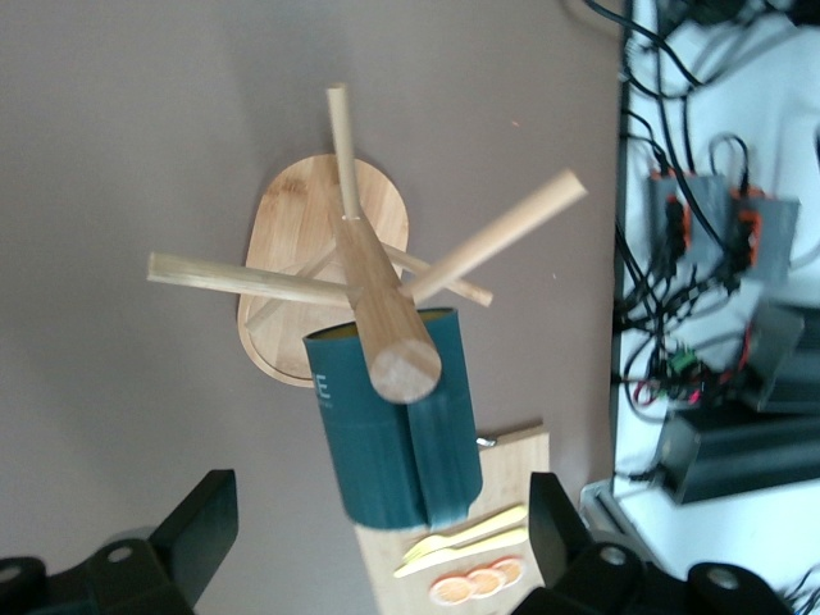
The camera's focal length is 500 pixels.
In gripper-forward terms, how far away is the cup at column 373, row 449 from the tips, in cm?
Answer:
It's 5.7 centimetres.
